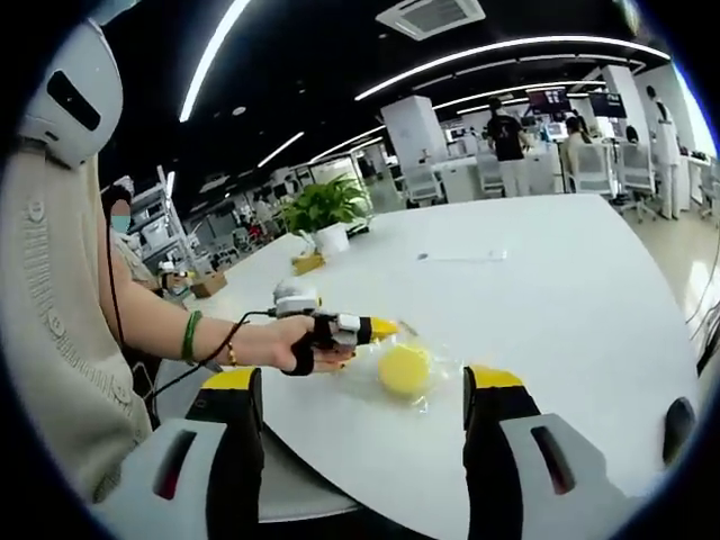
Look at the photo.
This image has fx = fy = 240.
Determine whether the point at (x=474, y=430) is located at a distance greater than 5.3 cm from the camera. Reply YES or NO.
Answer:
YES
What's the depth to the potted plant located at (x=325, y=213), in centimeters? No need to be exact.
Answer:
Close to 93 cm.
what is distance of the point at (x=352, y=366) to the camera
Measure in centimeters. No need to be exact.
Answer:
It's roughly 40 cm from the lens.
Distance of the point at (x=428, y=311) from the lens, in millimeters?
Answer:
Depth: 470 mm.
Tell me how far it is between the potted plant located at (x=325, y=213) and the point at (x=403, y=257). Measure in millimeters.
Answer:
About 376 mm.
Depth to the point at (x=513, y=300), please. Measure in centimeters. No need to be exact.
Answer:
Roughly 38 cm.
